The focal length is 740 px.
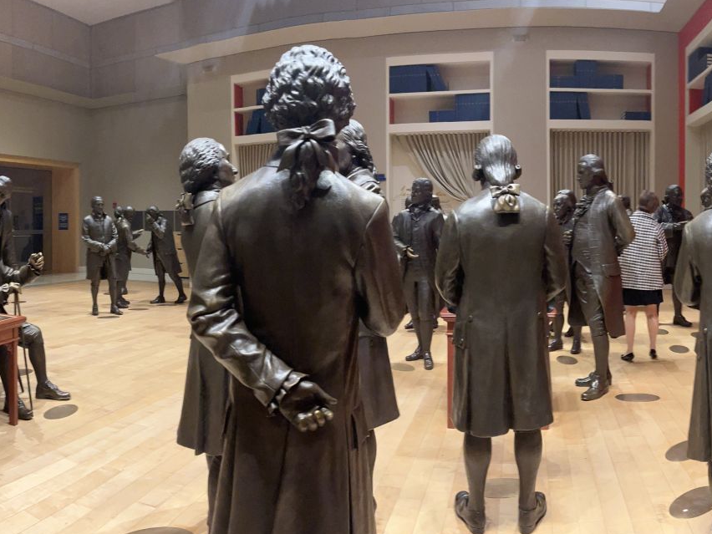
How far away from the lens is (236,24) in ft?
44.6

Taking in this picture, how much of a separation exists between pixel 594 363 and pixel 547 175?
16.7 ft

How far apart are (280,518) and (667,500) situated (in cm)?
232

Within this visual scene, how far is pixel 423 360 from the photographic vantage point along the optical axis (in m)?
6.25

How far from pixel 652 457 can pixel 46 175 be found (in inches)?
578

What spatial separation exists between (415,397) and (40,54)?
12.2 m

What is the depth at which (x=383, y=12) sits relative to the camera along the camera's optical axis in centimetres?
1189

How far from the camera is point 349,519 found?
5.39ft

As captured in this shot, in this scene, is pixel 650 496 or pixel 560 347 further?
pixel 560 347

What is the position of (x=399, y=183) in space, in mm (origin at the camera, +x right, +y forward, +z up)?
(692, 11396, 1285)

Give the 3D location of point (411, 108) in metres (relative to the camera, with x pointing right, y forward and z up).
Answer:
(0.88, 11.34, 2.43)

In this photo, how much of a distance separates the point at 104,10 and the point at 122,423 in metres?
12.3

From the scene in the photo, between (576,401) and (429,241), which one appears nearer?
(576,401)

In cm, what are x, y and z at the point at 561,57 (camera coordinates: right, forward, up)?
(293, 1029, 295)

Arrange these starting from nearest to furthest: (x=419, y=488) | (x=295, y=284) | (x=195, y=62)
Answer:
1. (x=295, y=284)
2. (x=419, y=488)
3. (x=195, y=62)

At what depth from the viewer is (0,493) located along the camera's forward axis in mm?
3639

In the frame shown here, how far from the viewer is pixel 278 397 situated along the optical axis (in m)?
1.43

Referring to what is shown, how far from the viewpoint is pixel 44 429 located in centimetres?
465

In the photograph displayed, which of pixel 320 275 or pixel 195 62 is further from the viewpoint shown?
pixel 195 62

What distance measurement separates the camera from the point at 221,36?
44.8 ft

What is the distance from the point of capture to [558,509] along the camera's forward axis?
3200mm

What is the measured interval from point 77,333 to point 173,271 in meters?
2.85

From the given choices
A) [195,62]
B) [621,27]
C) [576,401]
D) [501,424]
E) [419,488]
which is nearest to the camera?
[501,424]
